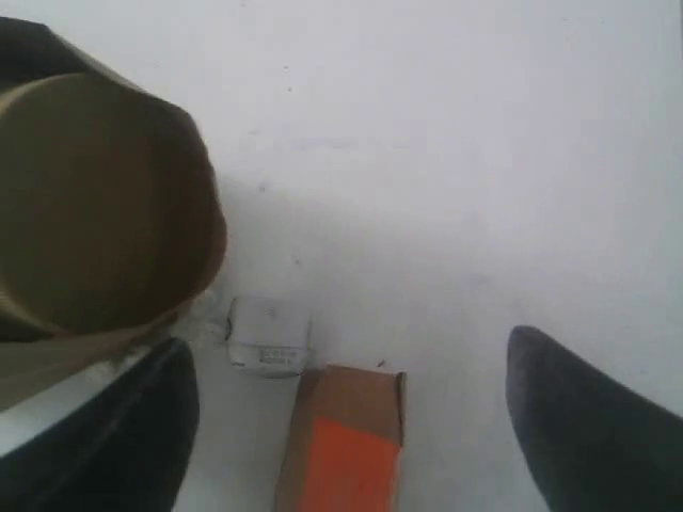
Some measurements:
Query: How much deeper does the carton at pixel 268,336 sit in the image than the pouch at pixel 348,449? Answer in a sentence.
Result: The extra depth of the carton at pixel 268,336 over the pouch at pixel 348,449 is 4.3 cm.
Query: How far is the spot at 582,326 from me, looking through this camera? Answer in a sentence.
Result: The photo places the spot at 582,326 at a depth of 43.7 cm.
Query: Is the spot at 268,99 nearer to the camera than the spot at 159,232, or the other way round? Answer in a sentence.
Result: Looking at the spot at 159,232 and the spot at 268,99, what sits nearer the lens is the spot at 159,232.
Query: How far from the camera would you say the spot at 525,209 is? Answer in a sentence.
Result: The depth of the spot at 525,209 is 46.6 cm.
Query: What distance is the spot at 427,401 from the camera at? Answer in a sentence.
Result: The spot at 427,401 appears at a camera distance of 40.5 cm.
Query: The spot at 678,118 is how far from the camera? Answer in a sentence.
Result: As far as I can tell, the spot at 678,118 is 51.4 cm from the camera.
Query: How far back from the lens is the spot at 626,176? Answer in a sentence.
Result: From the lens, the spot at 626,176 is about 48.7 cm away.
